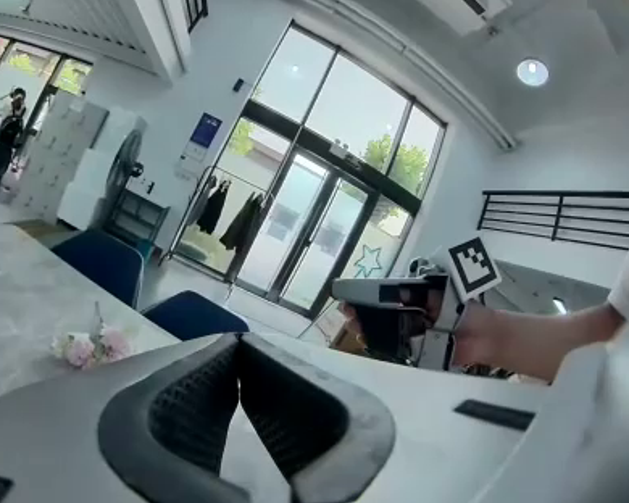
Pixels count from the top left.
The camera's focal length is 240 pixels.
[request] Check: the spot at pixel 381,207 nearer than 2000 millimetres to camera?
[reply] no
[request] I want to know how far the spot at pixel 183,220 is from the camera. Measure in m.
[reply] Looks like 3.059 metres.
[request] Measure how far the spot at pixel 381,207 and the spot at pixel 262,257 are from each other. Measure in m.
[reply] Estimated: 2.315 metres.
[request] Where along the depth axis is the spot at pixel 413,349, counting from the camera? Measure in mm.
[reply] It's about 280 millimetres away.
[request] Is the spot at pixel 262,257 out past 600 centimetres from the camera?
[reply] no
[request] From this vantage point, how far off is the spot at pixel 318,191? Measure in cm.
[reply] It's 402.3 centimetres away.
